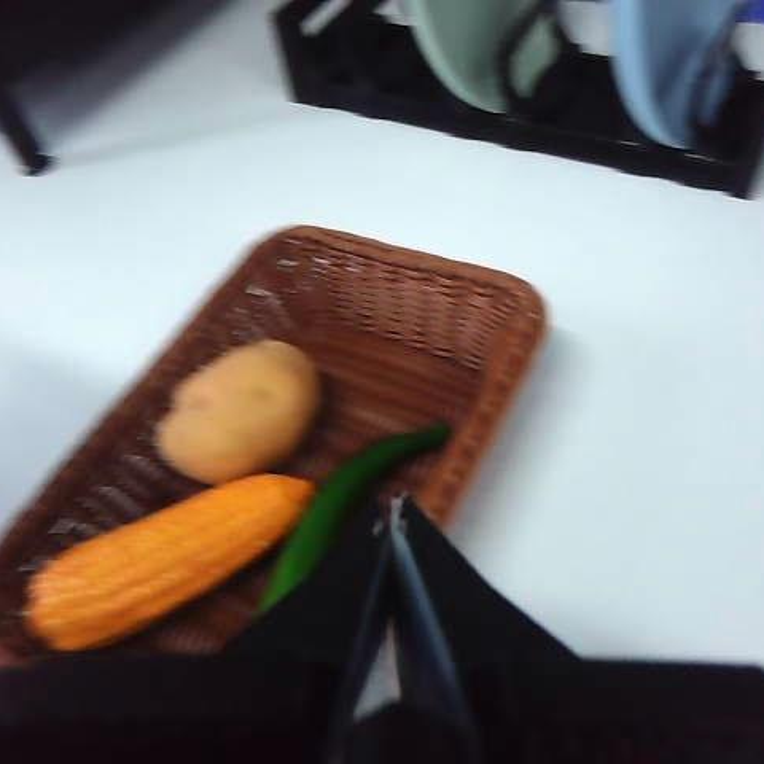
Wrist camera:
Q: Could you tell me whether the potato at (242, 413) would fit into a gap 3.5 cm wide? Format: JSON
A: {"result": false}
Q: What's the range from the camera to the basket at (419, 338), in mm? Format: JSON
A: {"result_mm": 446}
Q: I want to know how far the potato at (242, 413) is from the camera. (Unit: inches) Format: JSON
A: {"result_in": 14.6}
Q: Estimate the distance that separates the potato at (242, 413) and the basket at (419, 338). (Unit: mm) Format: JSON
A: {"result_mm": 129}
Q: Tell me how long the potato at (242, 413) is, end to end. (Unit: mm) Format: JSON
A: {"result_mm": 92}
